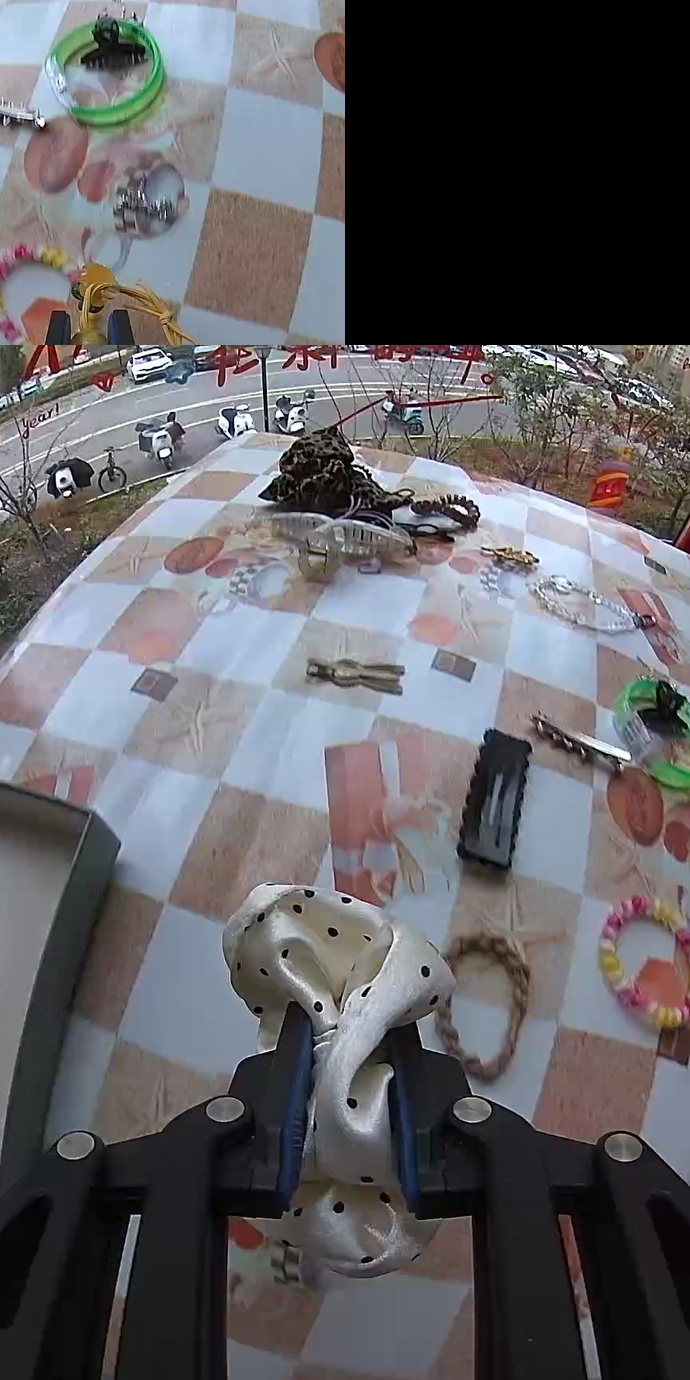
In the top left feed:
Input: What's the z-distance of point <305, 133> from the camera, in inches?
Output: ~8.1 in
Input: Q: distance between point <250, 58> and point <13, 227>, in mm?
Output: ~189 mm
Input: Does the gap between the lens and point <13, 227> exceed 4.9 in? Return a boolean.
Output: true
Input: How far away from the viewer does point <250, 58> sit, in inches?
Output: ~8.8 in
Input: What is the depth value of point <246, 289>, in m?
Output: ~0.182 m
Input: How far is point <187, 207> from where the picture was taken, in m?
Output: ~0.197 m
